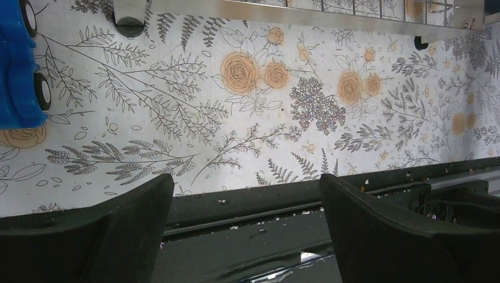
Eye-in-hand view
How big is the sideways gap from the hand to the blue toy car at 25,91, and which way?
133 millimetres left
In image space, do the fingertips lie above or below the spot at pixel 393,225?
above
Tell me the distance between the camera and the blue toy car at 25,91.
roughly 150 millimetres
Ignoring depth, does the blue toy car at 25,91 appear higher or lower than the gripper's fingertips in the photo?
higher
